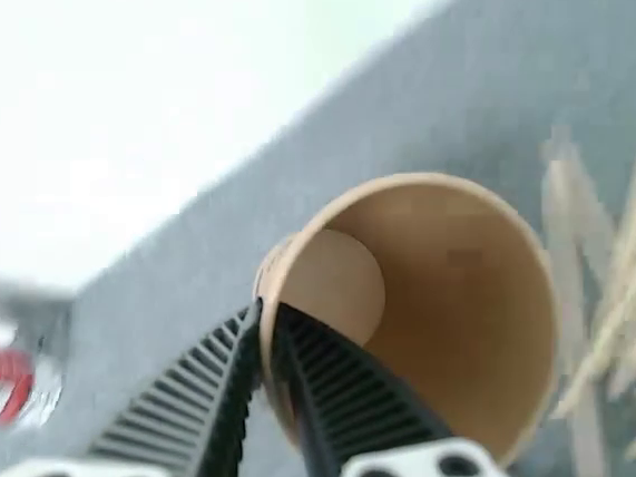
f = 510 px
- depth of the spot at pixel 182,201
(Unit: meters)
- 0.460 meters
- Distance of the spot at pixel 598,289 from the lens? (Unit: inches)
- 11.2 inches
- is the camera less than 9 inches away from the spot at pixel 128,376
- No
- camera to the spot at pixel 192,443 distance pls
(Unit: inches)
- 3.3 inches
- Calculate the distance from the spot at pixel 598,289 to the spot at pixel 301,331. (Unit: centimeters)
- 22.7 centimeters
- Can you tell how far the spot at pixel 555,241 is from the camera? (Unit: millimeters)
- 297 millimeters
